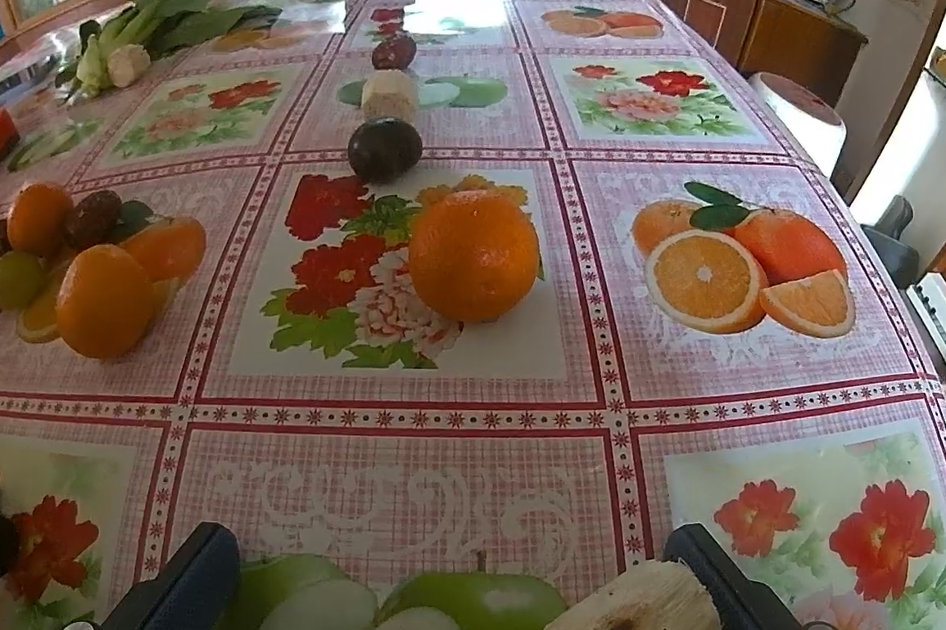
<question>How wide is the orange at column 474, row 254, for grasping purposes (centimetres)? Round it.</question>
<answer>Somewhere near 4 centimetres.</answer>
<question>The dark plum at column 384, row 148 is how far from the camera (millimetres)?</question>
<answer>Roughly 170 millimetres from the viewpoint.</answer>
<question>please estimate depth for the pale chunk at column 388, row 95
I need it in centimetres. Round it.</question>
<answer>The pale chunk at column 388, row 95 sits about 18 centimetres away.</answer>
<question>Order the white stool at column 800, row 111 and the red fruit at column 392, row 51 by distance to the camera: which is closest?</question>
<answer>The red fruit sits closer.</answer>
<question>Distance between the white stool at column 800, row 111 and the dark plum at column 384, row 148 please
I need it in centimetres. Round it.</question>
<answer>Roughly 108 centimetres.</answer>
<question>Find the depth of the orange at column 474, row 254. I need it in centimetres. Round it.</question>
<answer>13 centimetres, roughly.</answer>
